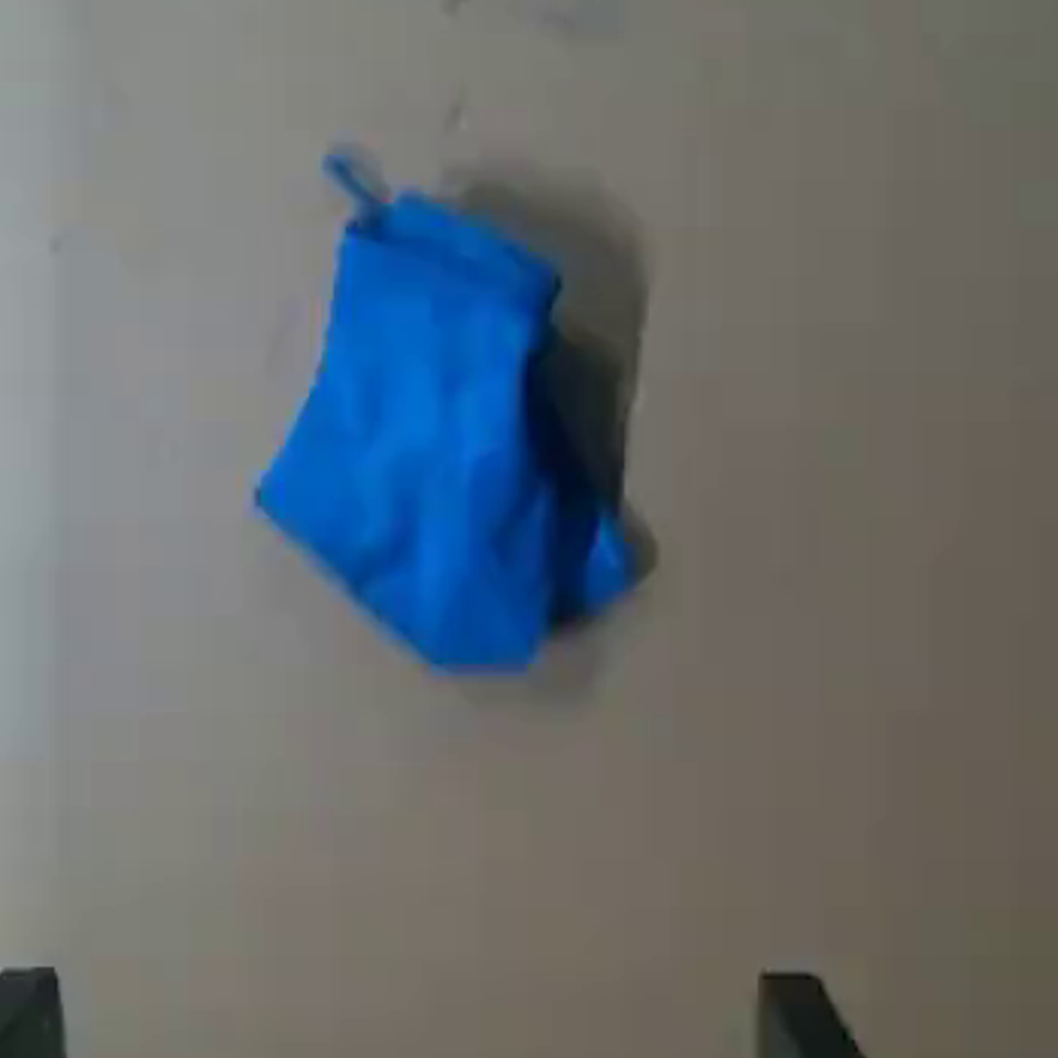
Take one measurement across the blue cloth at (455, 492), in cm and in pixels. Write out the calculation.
Actual size ~ 14.9 cm
Opposite edges: (420, 654), (509, 245)
Apparent size = sqrt((509 - 420)**2 + (654 - 245)**2) = 419 px
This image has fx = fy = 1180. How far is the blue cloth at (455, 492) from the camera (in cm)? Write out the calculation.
Depth = focal length * actual size / apparent size = 1180 * 14.9 / 419 = 42.0 cm
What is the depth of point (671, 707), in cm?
46.4
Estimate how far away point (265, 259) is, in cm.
42.0
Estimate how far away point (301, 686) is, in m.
0.46
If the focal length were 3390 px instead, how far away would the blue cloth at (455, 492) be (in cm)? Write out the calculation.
Depth = focal length * actual size / apparent size = 3390 * 14.9 / 419 = 120.6 cm
